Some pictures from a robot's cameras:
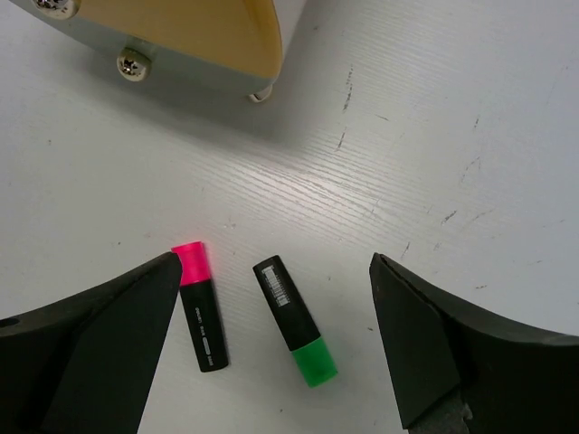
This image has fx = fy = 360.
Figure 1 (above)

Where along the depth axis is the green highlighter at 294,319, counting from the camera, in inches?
10.8 inches.
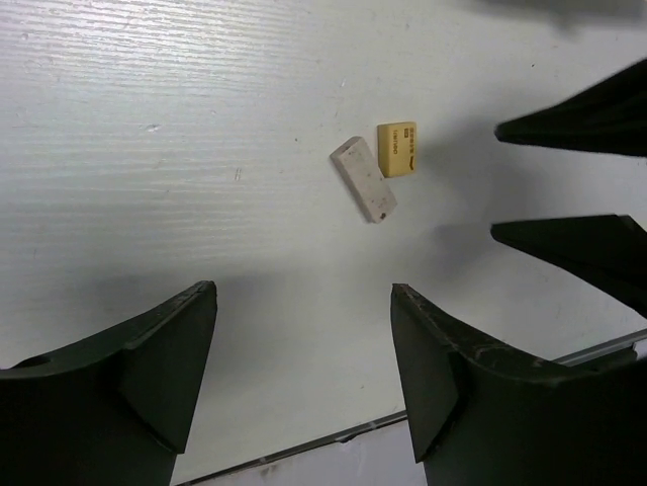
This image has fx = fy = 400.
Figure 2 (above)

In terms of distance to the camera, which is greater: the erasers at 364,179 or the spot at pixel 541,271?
The spot at pixel 541,271.
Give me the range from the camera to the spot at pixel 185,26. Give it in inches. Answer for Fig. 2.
7.5 inches.
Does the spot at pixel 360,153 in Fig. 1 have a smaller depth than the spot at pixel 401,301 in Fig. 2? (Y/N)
N.
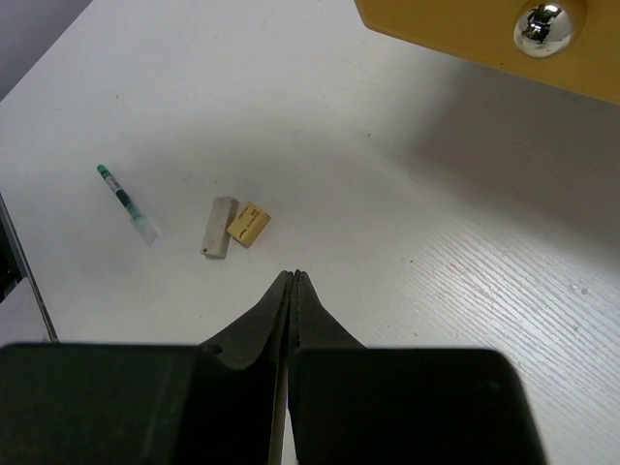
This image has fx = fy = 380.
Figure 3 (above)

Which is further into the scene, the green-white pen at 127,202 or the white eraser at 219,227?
The green-white pen.
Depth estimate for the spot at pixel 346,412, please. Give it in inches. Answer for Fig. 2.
12.1 inches.
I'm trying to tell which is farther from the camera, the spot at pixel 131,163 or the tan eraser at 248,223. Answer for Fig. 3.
The spot at pixel 131,163.
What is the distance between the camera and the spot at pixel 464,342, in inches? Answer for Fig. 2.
3.5 inches.
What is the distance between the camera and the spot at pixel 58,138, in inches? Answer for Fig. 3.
19.9 inches.
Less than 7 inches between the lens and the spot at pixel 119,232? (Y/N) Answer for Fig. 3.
N.
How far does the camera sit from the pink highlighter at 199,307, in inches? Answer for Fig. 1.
11.2 inches.
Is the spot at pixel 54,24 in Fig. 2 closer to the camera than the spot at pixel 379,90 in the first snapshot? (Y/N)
Y.
